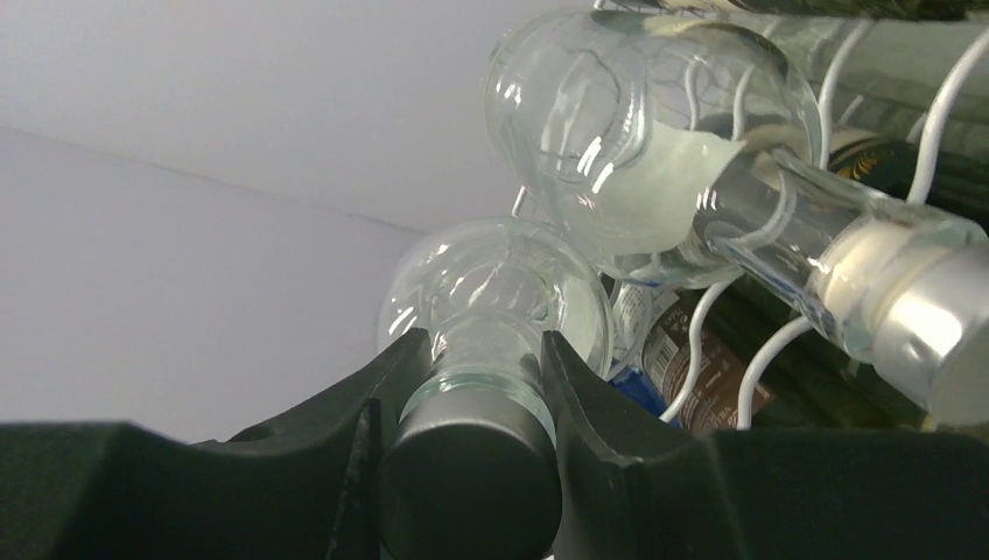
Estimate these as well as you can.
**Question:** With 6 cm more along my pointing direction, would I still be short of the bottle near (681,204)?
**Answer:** nope

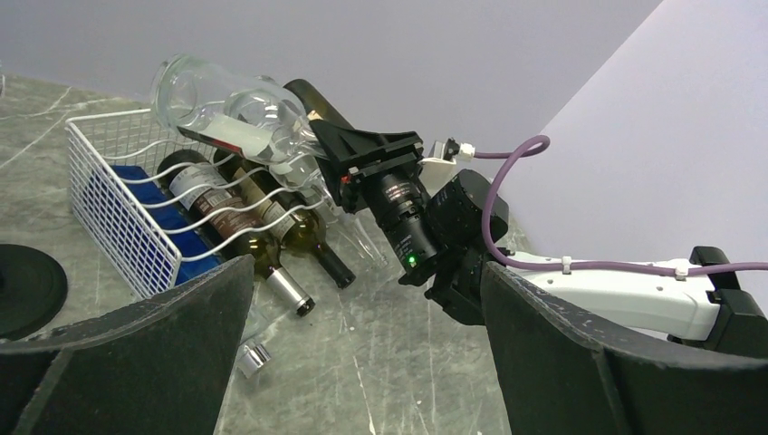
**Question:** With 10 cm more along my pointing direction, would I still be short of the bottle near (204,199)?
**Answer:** yep

